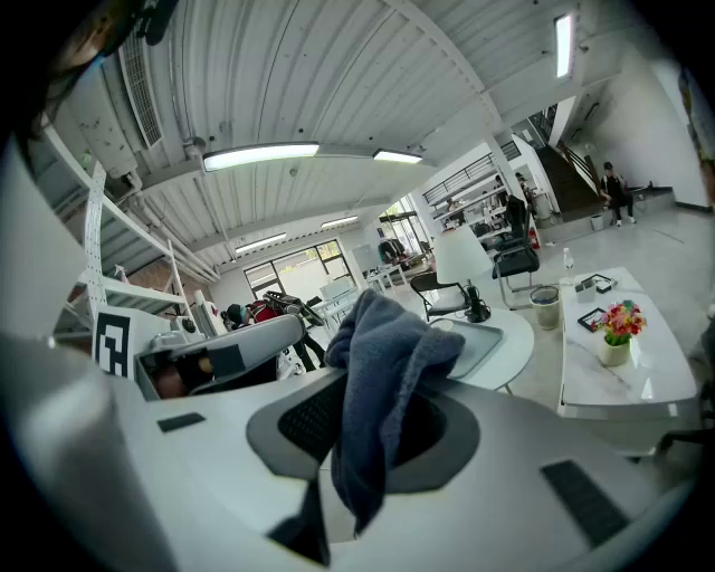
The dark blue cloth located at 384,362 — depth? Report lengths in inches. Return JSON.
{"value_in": 3.2}
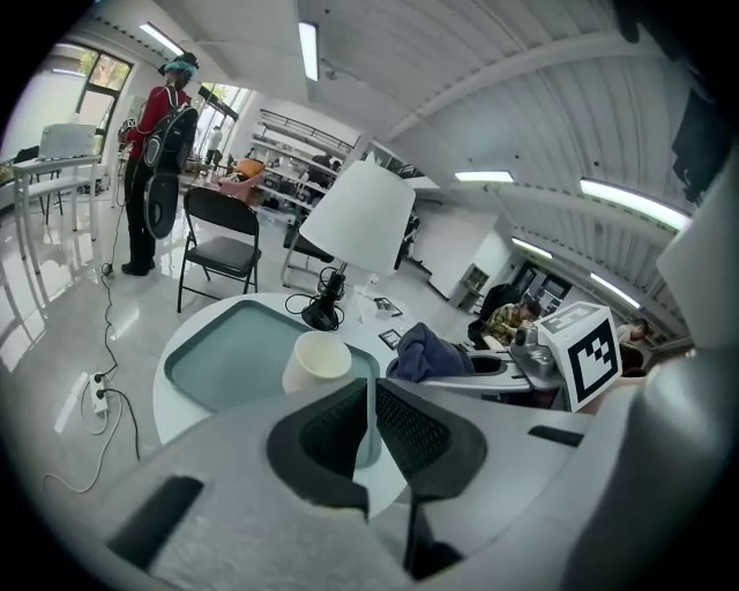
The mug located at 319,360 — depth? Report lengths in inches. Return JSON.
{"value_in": 9.2}
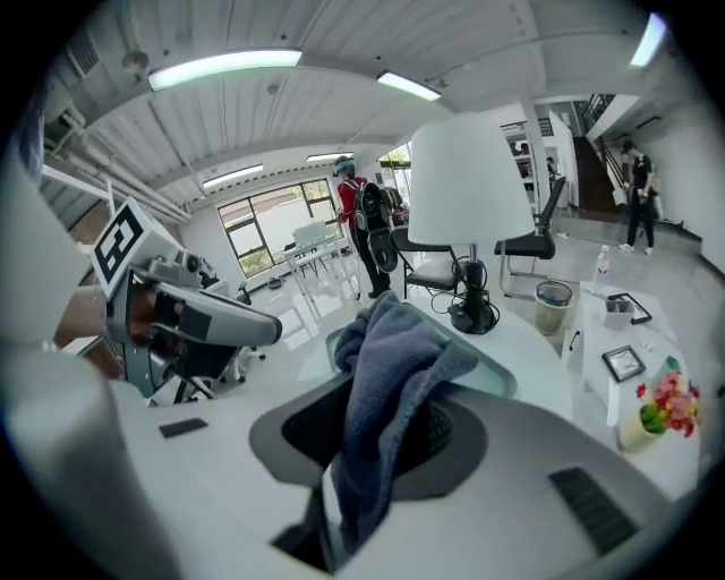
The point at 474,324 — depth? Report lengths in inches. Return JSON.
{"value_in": 11.4}
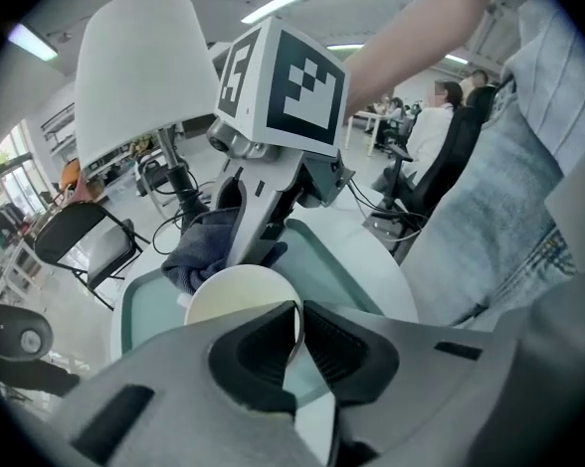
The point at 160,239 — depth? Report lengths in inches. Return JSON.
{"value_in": 10.1}
